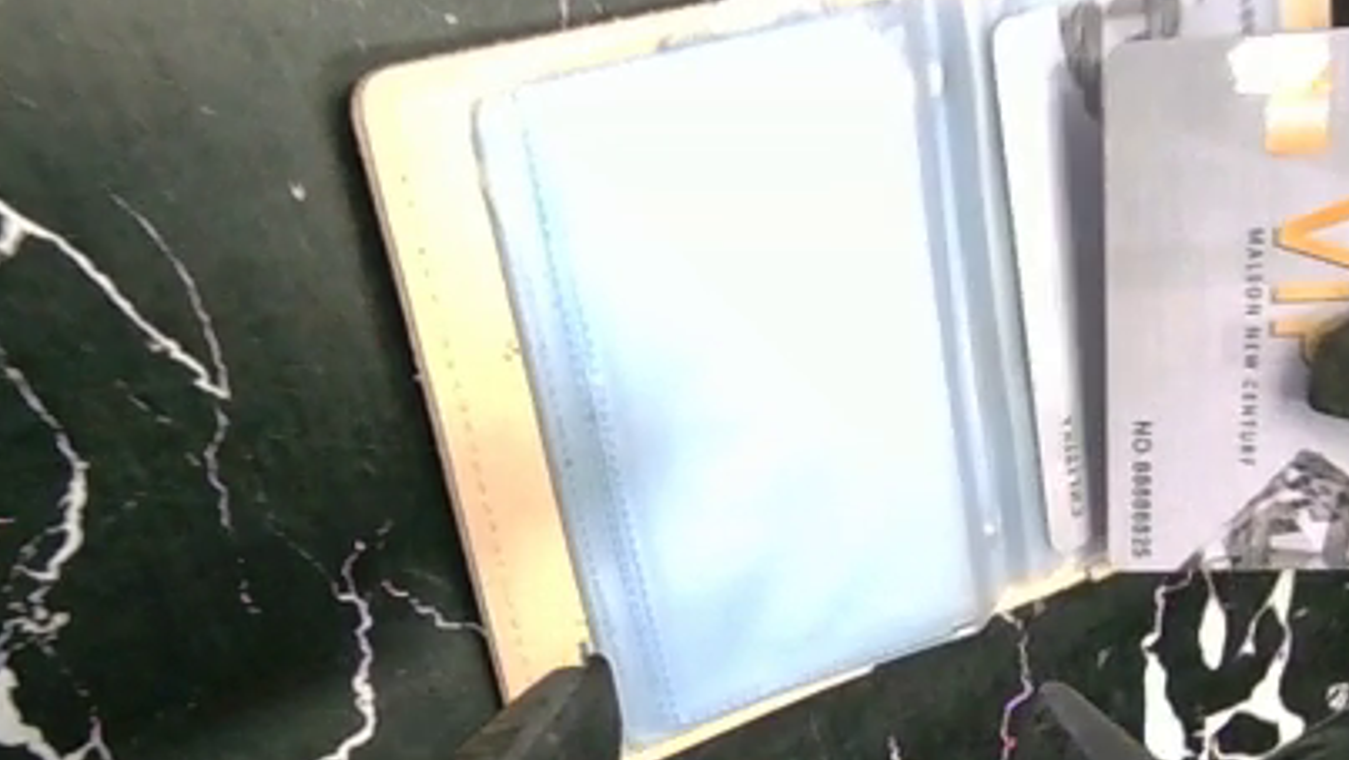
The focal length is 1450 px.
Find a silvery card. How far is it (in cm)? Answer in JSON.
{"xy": [1297, 142], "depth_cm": 20.5}
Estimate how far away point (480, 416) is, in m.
0.191
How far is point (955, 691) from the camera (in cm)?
25.0
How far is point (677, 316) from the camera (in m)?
0.196
